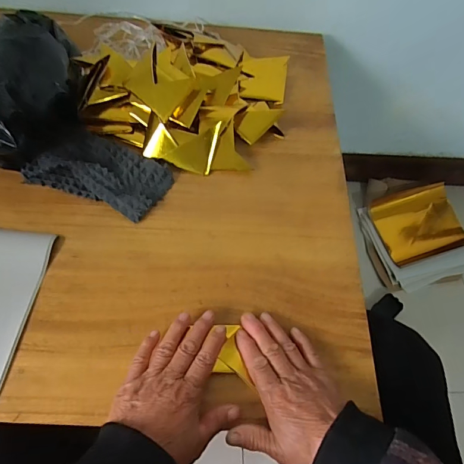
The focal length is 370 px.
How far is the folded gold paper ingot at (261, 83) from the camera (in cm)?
60.9
